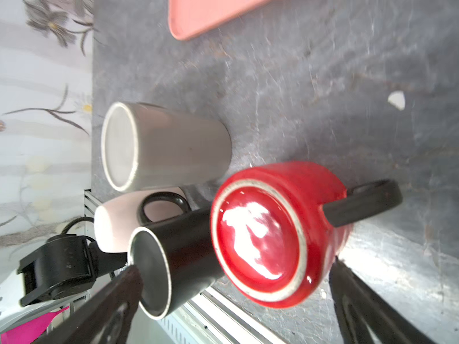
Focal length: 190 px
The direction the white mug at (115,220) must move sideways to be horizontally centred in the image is right.
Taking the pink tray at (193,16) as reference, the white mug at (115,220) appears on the left side in the photo.
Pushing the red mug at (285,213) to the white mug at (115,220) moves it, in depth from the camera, farther
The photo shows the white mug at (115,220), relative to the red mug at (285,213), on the left.
